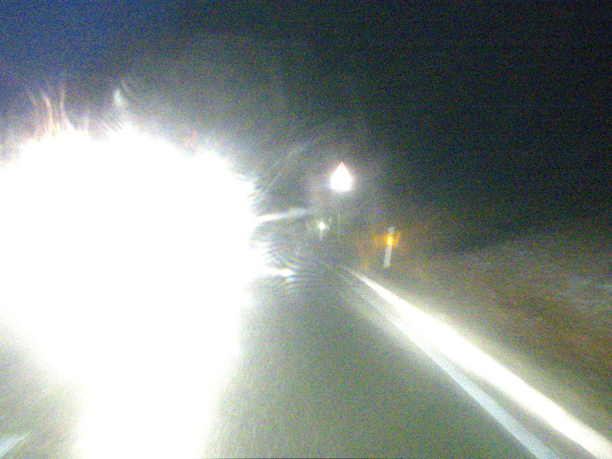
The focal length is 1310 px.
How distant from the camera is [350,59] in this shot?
52.8 metres

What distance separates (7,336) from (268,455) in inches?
319

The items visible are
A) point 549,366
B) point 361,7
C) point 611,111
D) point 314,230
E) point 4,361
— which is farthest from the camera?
point 314,230

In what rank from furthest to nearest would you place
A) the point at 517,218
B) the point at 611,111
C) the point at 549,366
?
the point at 517,218 > the point at 611,111 > the point at 549,366

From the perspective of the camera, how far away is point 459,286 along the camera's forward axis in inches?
907

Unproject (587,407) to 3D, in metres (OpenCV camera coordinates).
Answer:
(2.02, 1.27, 9.45)

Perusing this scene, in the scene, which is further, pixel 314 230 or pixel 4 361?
pixel 314 230

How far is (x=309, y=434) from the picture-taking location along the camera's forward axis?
361 inches

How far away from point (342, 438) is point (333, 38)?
44.8 metres

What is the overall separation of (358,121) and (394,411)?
4332cm

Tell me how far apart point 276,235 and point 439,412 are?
43156 millimetres

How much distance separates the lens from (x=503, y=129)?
5002cm

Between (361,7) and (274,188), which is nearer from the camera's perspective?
(361,7)

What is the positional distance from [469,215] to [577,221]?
23777mm

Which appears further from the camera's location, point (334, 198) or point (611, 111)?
point (334, 198)

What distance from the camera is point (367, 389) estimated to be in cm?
1159

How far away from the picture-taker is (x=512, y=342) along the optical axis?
14315mm

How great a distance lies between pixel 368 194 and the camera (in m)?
53.2

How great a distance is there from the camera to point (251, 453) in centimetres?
834

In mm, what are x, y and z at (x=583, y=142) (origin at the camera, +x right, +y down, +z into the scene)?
(6597, -2043, 31172)

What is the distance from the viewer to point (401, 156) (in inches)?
2093

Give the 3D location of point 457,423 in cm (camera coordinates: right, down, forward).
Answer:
(109, 140, 949)

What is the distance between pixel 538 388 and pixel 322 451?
2.84 meters
